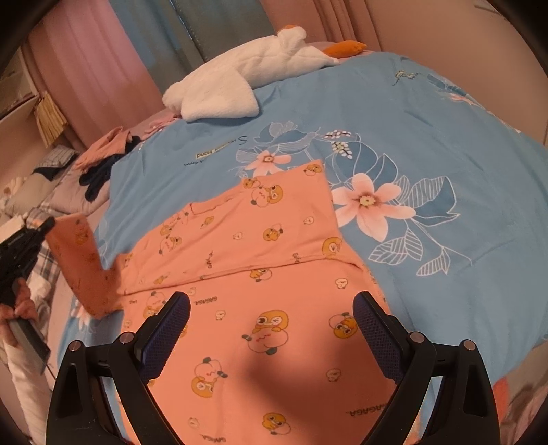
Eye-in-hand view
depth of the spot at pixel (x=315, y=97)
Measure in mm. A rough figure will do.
429 mm
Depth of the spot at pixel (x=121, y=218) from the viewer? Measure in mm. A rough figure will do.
489 mm
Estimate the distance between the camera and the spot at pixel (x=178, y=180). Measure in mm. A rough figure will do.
452 mm
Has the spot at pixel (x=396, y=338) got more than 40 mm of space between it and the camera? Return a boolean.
true
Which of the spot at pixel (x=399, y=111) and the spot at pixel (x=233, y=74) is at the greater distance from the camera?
the spot at pixel (x=233, y=74)
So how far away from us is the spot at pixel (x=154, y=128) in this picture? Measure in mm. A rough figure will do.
688 mm
